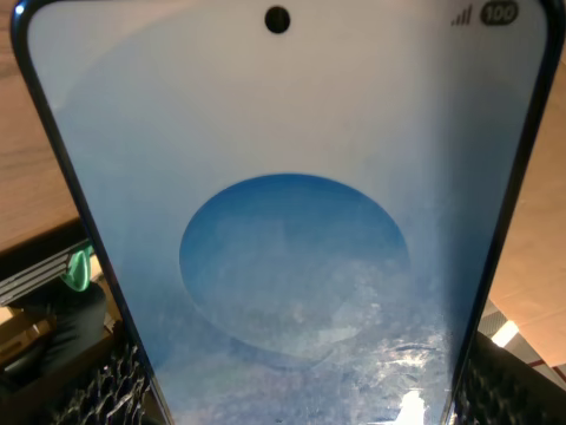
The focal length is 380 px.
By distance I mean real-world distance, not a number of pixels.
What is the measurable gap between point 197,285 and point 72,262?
36.6cm

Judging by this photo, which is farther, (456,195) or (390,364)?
(390,364)

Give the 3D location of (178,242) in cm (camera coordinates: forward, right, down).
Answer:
(6.9, -1.8, 0.5)

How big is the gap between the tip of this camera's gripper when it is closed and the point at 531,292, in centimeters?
89.9

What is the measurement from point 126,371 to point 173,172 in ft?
0.185

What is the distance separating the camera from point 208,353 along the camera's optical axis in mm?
83

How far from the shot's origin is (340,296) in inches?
2.87

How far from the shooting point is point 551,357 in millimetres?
827

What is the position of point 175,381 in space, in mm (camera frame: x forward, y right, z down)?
(88, -24, 39)

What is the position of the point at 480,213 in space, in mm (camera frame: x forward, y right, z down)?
(62, 33, 0)

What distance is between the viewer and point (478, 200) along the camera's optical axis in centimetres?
6.1

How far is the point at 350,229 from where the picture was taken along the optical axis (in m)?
0.065

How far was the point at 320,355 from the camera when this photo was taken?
81 millimetres

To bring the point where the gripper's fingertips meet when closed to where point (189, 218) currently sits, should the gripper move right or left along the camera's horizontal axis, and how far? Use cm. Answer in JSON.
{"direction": "left", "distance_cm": 2.0}

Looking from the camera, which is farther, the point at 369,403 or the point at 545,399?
the point at 369,403

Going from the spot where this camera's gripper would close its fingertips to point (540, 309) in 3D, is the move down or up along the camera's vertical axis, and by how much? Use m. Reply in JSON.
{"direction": "down", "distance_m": 0.180}

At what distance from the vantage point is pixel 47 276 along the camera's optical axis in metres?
0.381

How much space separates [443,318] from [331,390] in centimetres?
3.2

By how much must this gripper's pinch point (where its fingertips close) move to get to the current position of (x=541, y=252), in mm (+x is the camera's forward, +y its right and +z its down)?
(667, 534, 48)

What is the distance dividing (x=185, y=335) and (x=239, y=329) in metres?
0.012

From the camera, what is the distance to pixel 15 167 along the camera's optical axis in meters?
0.241

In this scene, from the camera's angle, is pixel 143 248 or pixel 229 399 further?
pixel 229 399

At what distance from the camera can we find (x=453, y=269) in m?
0.068

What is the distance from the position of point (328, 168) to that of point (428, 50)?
22mm
